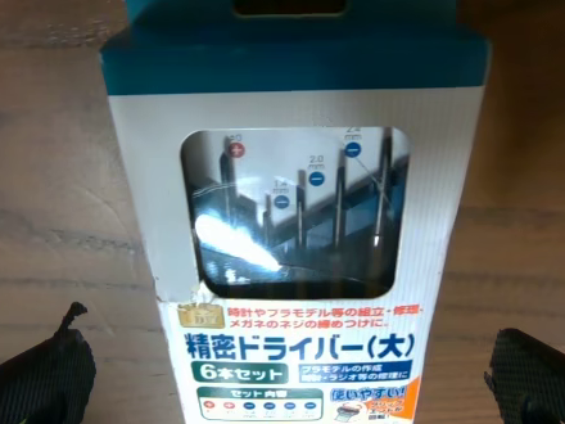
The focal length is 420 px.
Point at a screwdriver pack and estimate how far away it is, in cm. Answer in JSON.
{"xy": [295, 90], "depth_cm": 8.2}
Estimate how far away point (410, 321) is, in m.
0.111
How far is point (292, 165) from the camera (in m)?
0.096
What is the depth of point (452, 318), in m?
0.142
